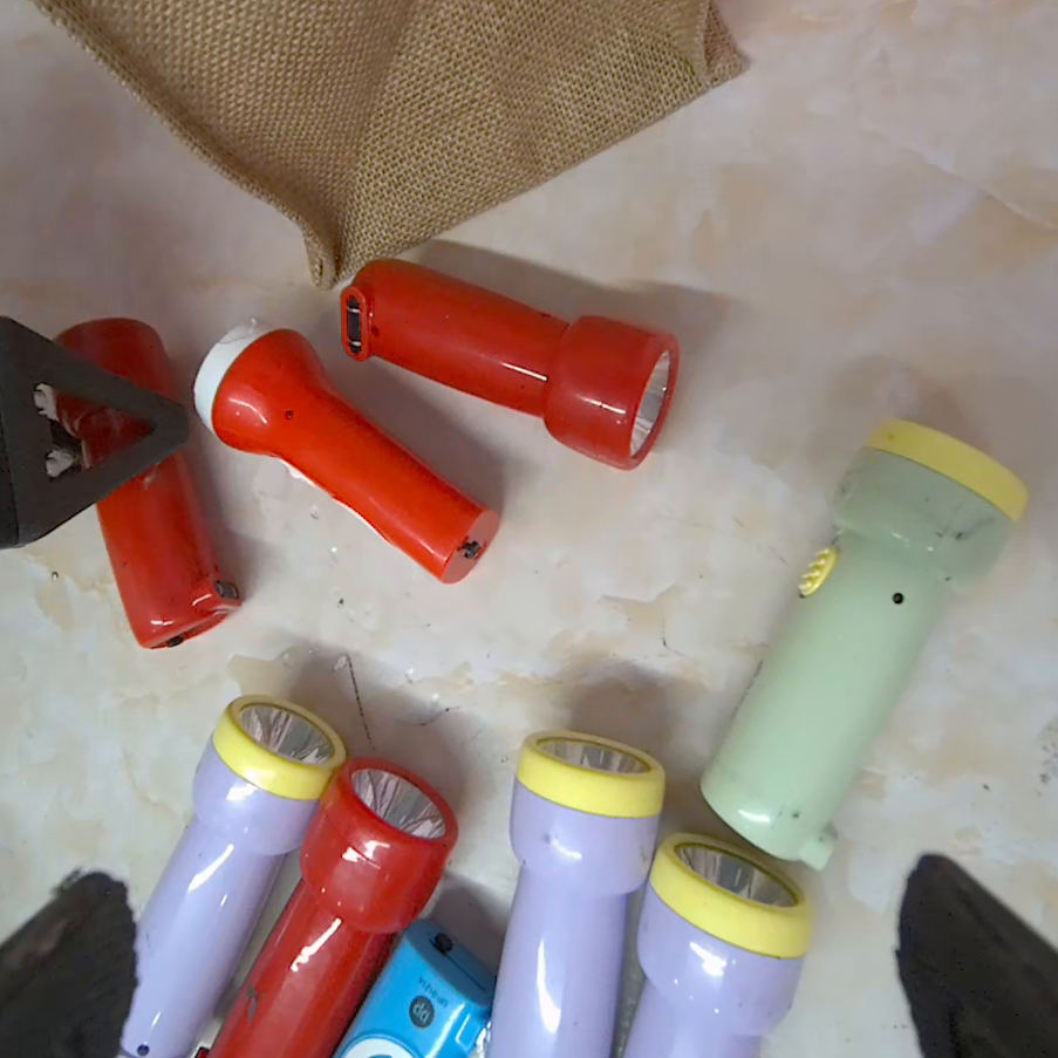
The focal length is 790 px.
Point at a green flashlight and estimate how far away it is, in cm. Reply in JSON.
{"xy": [930, 504], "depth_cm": 22.1}
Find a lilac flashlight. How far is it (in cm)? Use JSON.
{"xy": [586, 801], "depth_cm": 23.0}
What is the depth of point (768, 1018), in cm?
21.4
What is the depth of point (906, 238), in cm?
27.8
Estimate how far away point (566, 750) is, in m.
0.25
